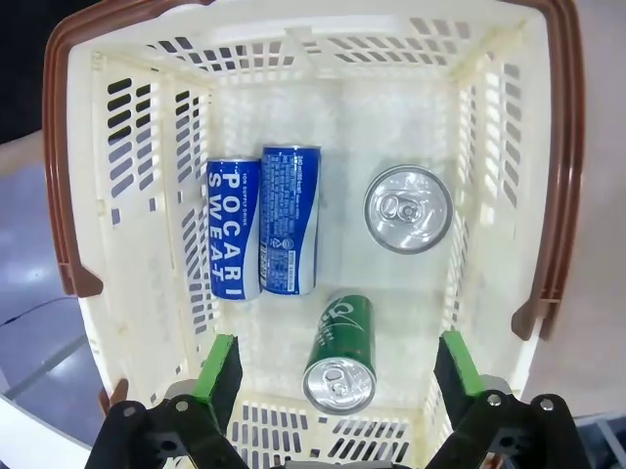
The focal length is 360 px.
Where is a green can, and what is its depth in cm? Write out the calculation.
Pixel: (342, 352)
Opposite edges: (310, 354), (374, 354)
Size in the image = 374 - 310 = 64 px
Physical size ≈ 4.7 cm
Distance = focal length × physical size / size in the image = 360 × 4.7 / 64 = 26.4 cm
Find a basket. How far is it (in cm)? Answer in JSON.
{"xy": [313, 59], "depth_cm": 24.0}
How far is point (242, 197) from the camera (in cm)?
29.1
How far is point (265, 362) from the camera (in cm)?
39.4
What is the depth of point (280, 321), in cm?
37.6
